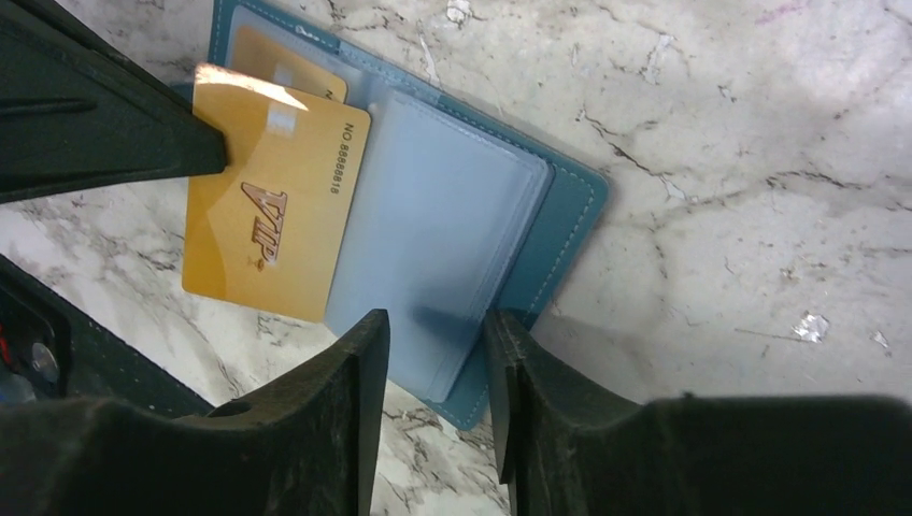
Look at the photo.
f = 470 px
Question: Estimate how far the tan credit card at pixel (x=267, y=209) sits to the left or right of the gripper tips.
(A) 6.1 cm right
(B) 6.1 cm left
Answer: (B)

Question: Would the gripper still be short of the tan credit card at pixel (x=267, y=209) after advancing 8.9 cm in the direction it points?
(A) No
(B) Yes
Answer: (A)

